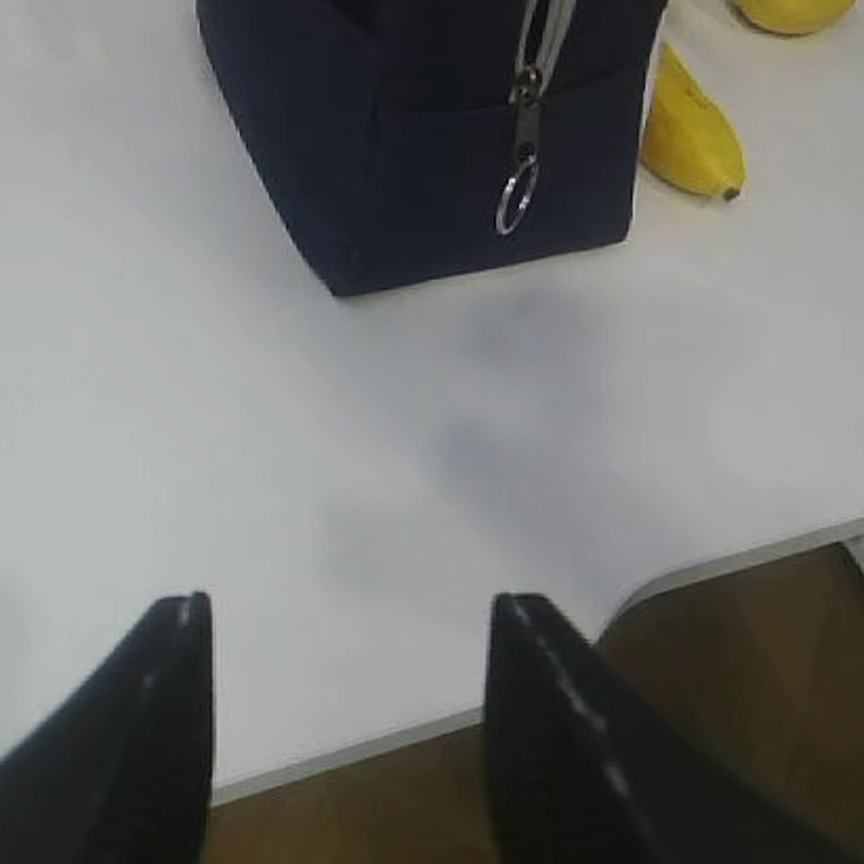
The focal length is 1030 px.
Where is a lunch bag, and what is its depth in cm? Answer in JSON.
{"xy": [432, 85], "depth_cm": 36.1}
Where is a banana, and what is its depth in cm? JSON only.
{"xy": [690, 148], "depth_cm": 46.5}
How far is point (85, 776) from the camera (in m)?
0.079
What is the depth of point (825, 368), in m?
0.426
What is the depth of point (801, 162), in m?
0.507
